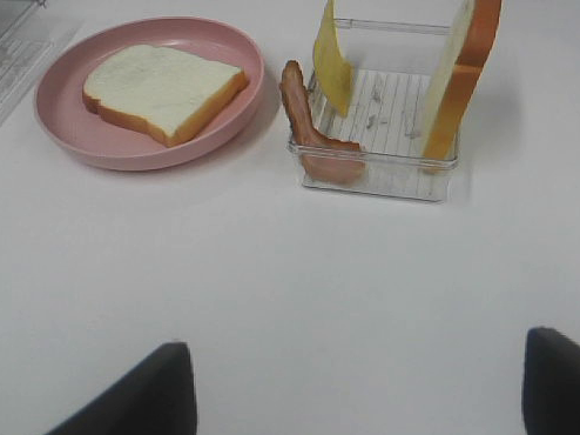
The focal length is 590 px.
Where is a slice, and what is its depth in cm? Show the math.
Location: (163, 92)
Opposite edges: (90, 73), (219, 111)
Size in pixels = sqrt((219 - 90)^2 + (111 - 73)^2) = 134 px
True size: about 12.4 cm
Distance from the camera = focal length * true size / size in pixels = 590 * 12.4 / 134 = 54.6 cm
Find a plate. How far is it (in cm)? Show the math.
Location: (106, 145)
Opposite edges: (35, 112), (264, 76)
Size in pixels = sqrt((264 - 35)^2 + (112 - 76)^2) = 232 px
True size: about 19.9 cm
Distance from the camera = focal length * true size / size in pixels = 590 * 19.9 / 232 = 50.6 cm
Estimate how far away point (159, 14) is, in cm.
66.2
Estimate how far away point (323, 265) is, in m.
0.437
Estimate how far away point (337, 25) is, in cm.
57.0
